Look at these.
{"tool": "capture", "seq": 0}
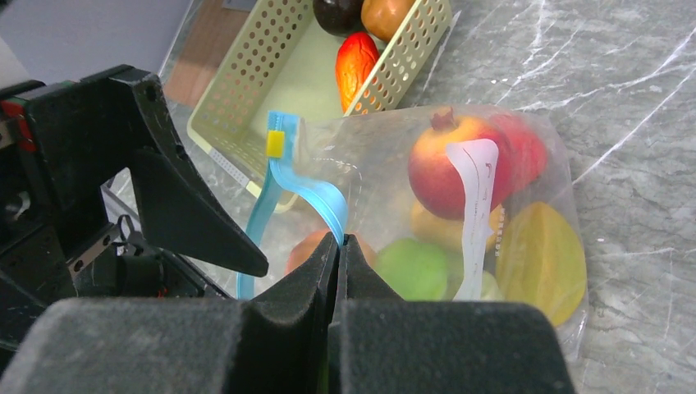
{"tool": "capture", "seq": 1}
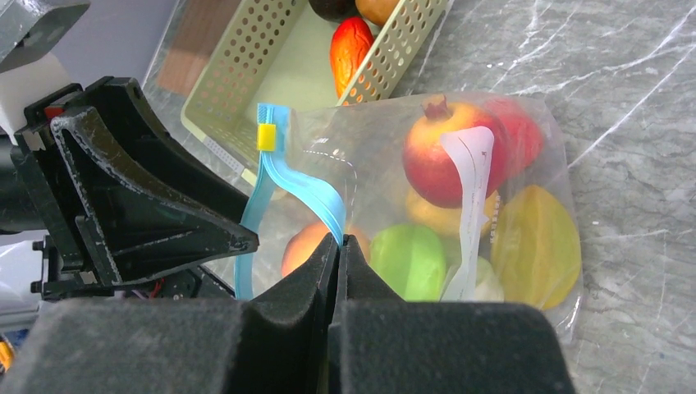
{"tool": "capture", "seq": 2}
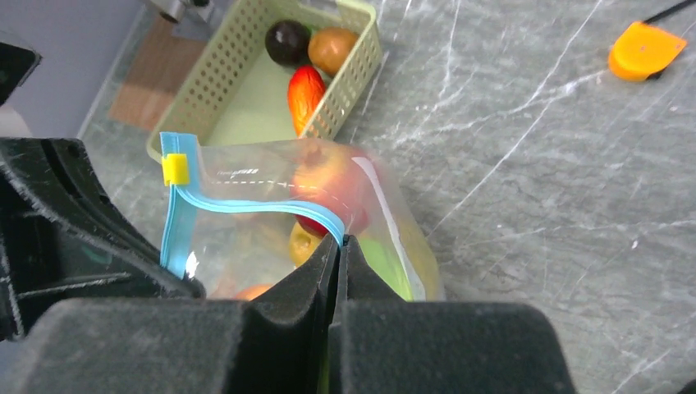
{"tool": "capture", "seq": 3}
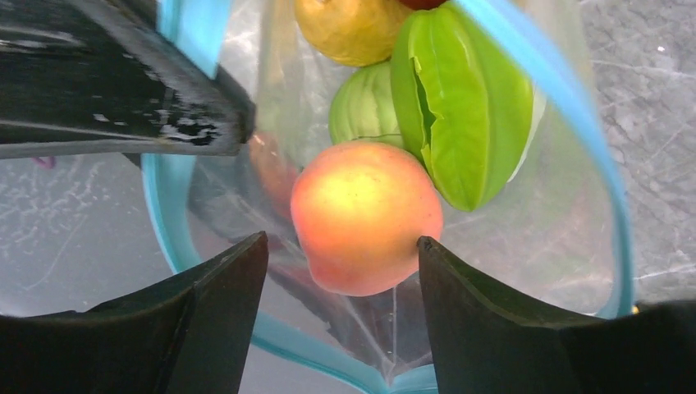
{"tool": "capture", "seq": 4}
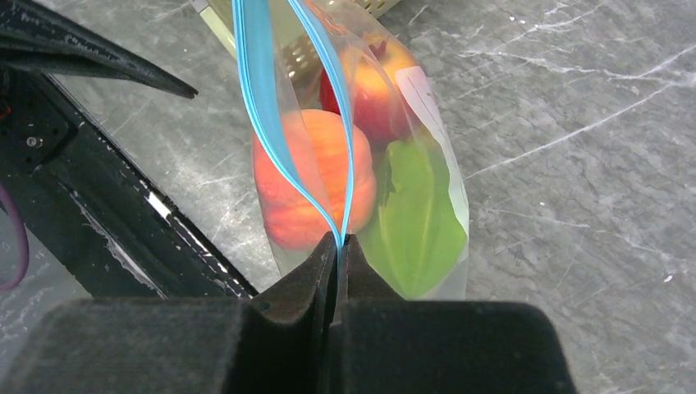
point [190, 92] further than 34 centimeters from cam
no
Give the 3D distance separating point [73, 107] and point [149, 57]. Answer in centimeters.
Around 9.7 centimeters.
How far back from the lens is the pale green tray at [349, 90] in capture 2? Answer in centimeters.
Looks like 45.0 centimeters.
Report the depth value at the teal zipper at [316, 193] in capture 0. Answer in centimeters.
Looks like 14.9 centimeters.
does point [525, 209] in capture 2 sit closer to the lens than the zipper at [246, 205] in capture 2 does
no
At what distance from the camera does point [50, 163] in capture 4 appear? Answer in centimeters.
I'd estimate 36.6 centimeters.
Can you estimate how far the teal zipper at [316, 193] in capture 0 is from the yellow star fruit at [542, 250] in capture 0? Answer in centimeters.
Somewhere around 20.3 centimeters.
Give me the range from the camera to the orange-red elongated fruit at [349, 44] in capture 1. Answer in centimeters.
38.1 centimeters or so.
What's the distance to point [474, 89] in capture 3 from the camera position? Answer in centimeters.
Roughly 14.3 centimeters.
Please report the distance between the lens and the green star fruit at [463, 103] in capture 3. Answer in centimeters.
It's 14.7 centimeters away.
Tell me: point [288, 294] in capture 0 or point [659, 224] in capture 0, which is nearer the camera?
Point [288, 294] in capture 0, it seems.
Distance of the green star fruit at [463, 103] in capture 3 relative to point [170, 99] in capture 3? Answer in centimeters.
It comes to 11.0 centimeters.
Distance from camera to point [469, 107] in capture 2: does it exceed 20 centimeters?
yes
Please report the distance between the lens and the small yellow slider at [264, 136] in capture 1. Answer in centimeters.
18.6 centimeters or so.
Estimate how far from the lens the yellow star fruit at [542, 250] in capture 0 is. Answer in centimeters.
Close to 26.9 centimeters.
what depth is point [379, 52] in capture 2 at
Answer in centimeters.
That's 47.5 centimeters.
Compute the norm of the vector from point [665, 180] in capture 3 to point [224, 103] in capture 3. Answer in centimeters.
Just about 32.7 centimeters.
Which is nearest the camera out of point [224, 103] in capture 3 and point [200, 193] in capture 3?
Point [224, 103] in capture 3 is nearer.
